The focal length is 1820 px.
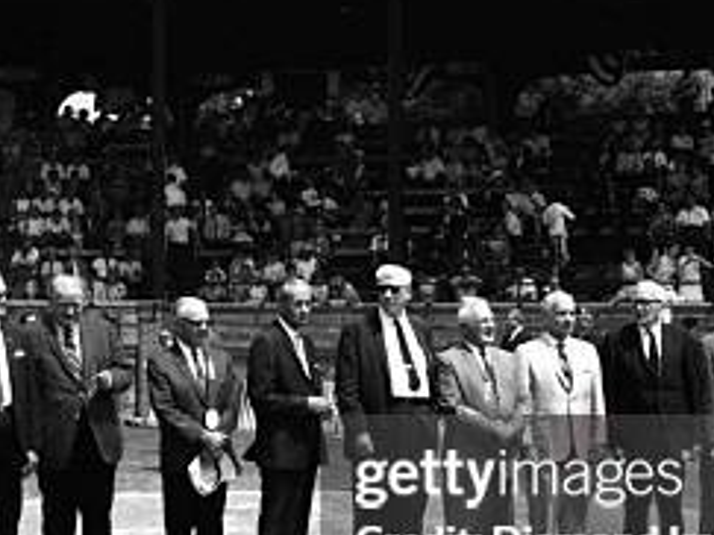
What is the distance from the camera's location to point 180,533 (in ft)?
32.9

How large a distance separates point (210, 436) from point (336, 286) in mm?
14262

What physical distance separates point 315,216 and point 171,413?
18.0m

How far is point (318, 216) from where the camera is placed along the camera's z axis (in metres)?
28.1

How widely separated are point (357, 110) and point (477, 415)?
71.1 feet

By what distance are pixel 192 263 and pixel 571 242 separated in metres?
5.67

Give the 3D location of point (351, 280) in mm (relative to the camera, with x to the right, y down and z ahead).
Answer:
(-92, 196, 27092)

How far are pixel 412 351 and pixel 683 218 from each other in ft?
54.4

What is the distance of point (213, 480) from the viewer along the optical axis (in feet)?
32.5

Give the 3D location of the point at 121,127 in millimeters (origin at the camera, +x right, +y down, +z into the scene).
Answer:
(-3896, -2324, 30129)

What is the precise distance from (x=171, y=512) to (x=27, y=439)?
3.01 feet

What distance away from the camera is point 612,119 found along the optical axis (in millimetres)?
31162

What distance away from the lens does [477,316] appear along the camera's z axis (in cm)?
1089

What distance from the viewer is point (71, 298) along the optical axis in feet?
32.3

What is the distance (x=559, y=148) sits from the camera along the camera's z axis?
30.6 metres

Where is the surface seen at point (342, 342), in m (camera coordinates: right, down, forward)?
(-0.08, 0.43, 10.39)

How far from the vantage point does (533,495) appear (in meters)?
10.8

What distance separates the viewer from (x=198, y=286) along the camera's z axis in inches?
1053
